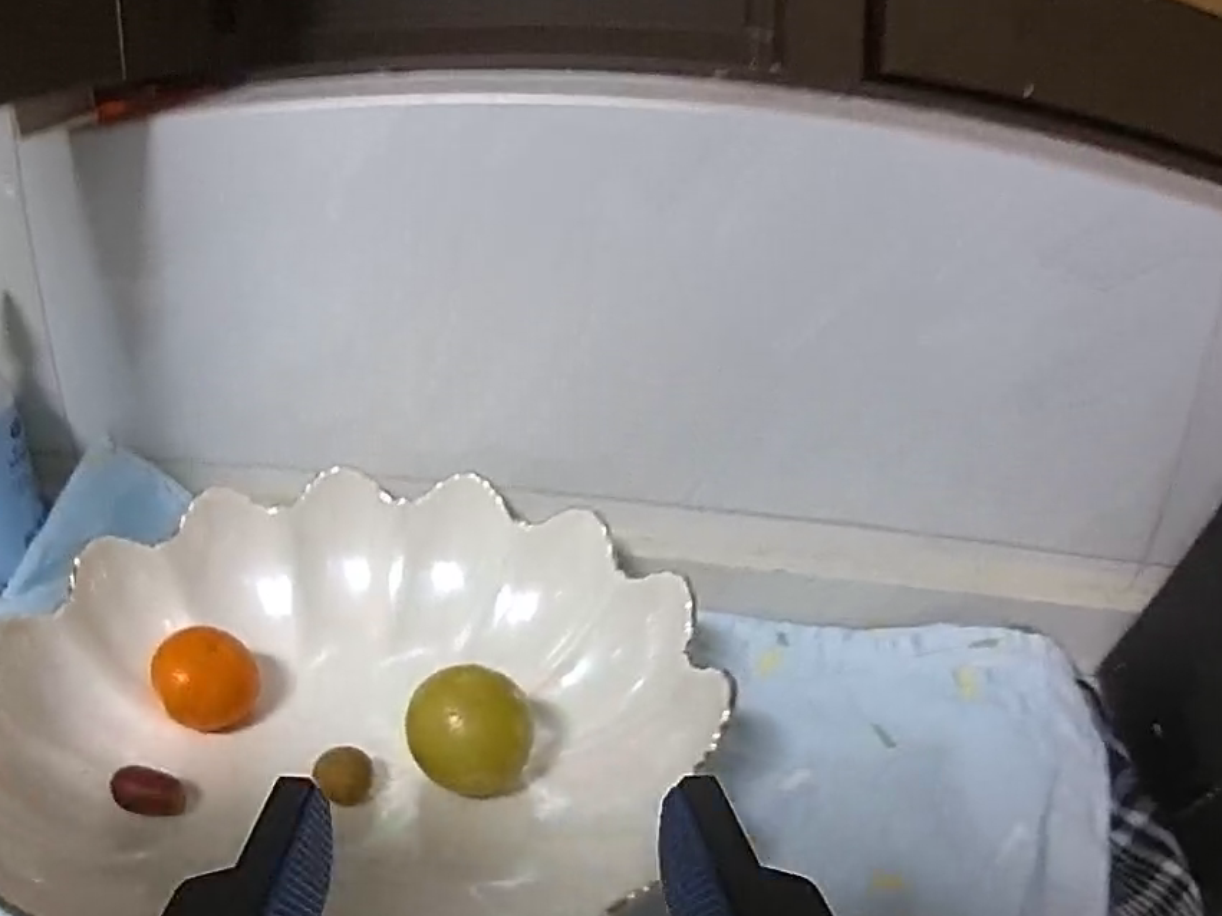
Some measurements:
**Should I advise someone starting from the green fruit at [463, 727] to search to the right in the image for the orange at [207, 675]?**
no

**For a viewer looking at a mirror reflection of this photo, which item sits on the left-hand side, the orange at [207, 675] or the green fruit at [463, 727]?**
the green fruit

